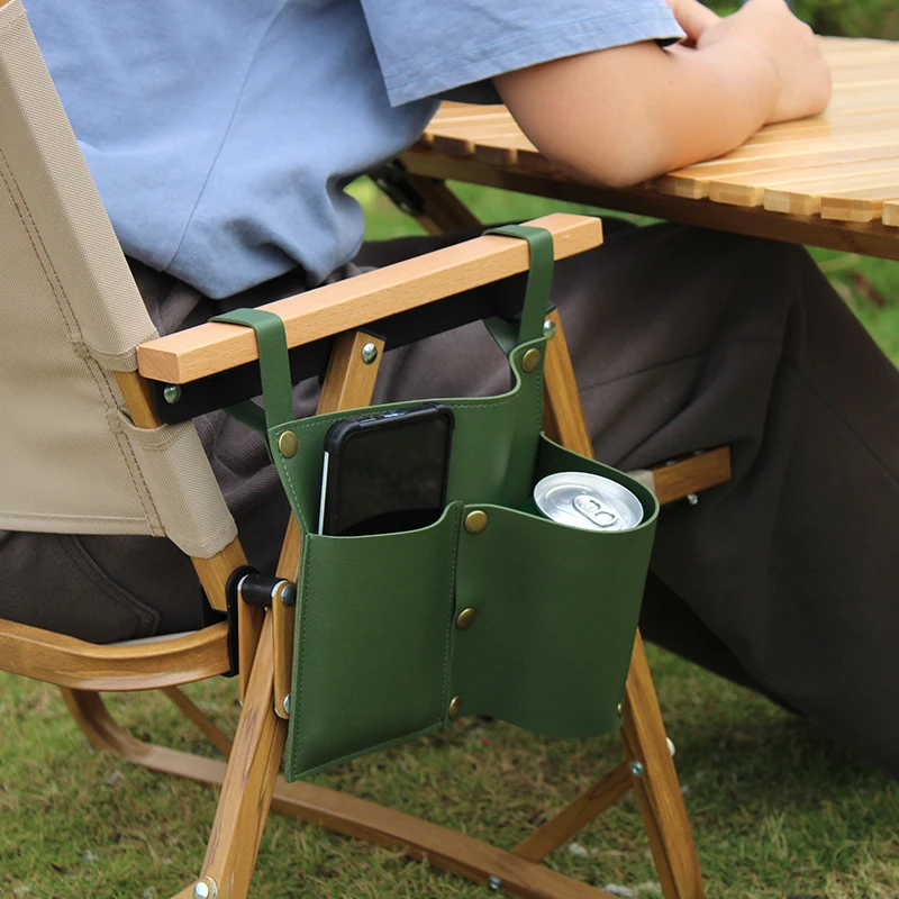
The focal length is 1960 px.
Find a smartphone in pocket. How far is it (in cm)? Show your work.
Location: (386, 471)
Opposite edges: (318, 529), (452, 414)
Size in pixels = √((452 - 318)² + (529 - 414)²) = 177 px
True size ≈ 9.2 cm
Distance = focal length · true size / size in pixels = 1960 · 9.2 / 177 = 101.9 cm
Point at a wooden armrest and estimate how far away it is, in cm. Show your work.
Location: (360, 300)
Opposite edges: (141, 371), (599, 223)
Size in pixels = √((599 - 141)² + (371 - 223)²) = 481 px
True size ≈ 25.0 cm
Distance = focal length · true size / size in pixels = 1960 · 25.0 / 481 = 101.9 cm
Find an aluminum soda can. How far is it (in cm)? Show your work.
Location: (588, 501)
Opposite edges: (534, 490), (642, 514)
Size in pixels = √((642 - 534)² + (514 - 490)²) = 111 px
True size ≈ 6.1 cm
Distance = focal length · true size / size in pixels = 1960 · 6.1 / 111 = 107.7 cm
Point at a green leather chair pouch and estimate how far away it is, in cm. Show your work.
Location: (453, 570)
Opposite edges: (426, 732), (534, 228)
Size in pixels = √((534 - 426)² + (732 - 228)²) = 515 px
True size ≈ 27.9 cm
Distance = focal length · true size / size in pixels = 1960 · 27.9 / 515 = 106.2 cm
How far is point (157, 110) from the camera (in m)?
1.088
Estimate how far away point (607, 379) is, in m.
1.198
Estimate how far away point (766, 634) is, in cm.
128.5
